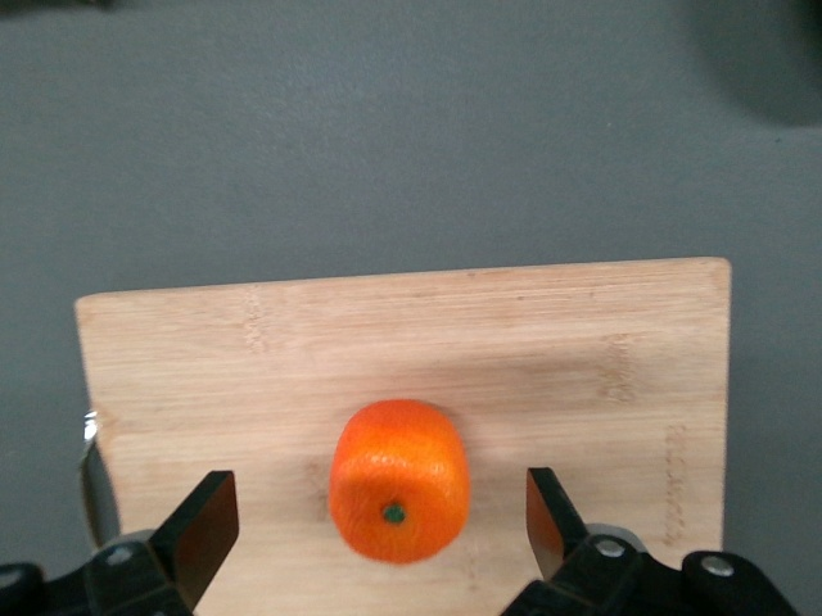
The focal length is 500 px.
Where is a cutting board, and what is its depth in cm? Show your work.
Position in the image: (586, 371)
Endpoints: (107, 463), (724, 429)
Size in the image = √((724 − 107)² + (463 − 429)²) = 618 px
True size ≈ 32.7 cm
Distance from the camera = focal length × true size ÷ size in the image = 500 × 32.7 ÷ 618 = 26.5 cm
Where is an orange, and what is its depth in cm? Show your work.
Position in the image: (401, 481)
Endpoints: (399, 399), (399, 562)
Size in the image = 562 − 399 = 163 px
True size ≈ 7.2 cm
Distance from the camera = focal length × true size ÷ size in the image = 500 × 7.2 ÷ 163 = 22.1 cm
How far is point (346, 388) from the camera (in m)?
0.26
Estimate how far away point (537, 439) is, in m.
0.26
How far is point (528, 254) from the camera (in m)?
0.26
